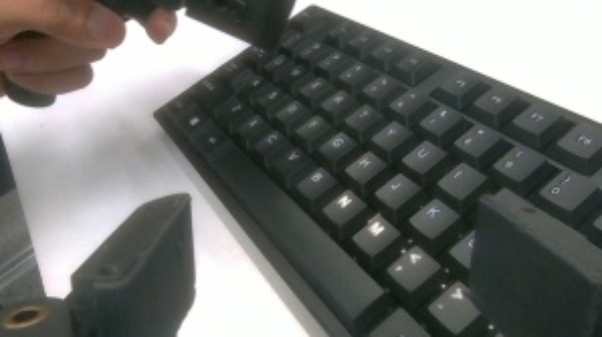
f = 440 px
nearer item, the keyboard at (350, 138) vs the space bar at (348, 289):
space bar
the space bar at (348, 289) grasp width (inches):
0.7
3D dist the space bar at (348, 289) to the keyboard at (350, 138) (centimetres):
7.2
